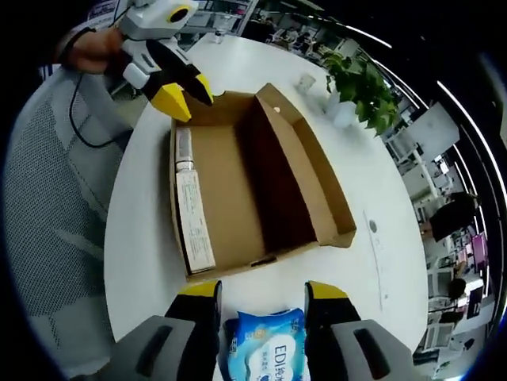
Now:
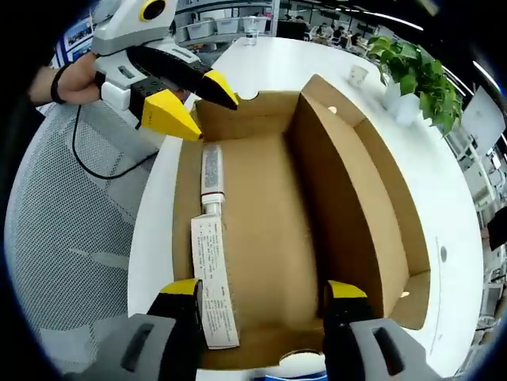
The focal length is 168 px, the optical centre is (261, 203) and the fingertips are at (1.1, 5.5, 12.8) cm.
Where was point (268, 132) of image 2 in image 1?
[226, 123]
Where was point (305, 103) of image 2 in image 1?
[257, 103]
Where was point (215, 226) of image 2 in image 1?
[194, 178]
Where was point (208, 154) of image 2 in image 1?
[181, 133]
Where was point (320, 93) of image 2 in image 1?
[270, 97]
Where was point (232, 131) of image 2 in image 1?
[198, 119]
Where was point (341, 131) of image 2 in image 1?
[282, 127]
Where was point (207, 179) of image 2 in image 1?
[181, 151]
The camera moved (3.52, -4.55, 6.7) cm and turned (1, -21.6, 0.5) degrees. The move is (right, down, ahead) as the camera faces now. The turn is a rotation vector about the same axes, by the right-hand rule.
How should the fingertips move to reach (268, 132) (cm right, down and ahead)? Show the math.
Match in image 1: (226, 123)
Lens distortion: too large to triangulate
Depth ≈ 26.8 cm
Right of the camera ≈ 1.3 cm
Down from the camera ≈ -12.2 cm
From the fingertips = (right, down, depth) - fingertips = (1.3, -12.2, 26.8) - (1.1, 5.5, 12.8) = (0.2, -17.7, 14.0) cm
Between the fingers? no
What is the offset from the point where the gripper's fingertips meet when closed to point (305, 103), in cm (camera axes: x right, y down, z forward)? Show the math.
Match in image 1: (257, 103)
Lens distortion: too large to triangulate
Depth ≈ 19.6 cm
Right of the camera ≈ 6.1 cm
Down from the camera ≈ -13.8 cm
From the fingertips = (right, down, depth) - fingertips = (6.1, -13.8, 19.6) - (1.1, 5.5, 12.8) = (5.0, -19.3, 6.8) cm
Between the fingers? no
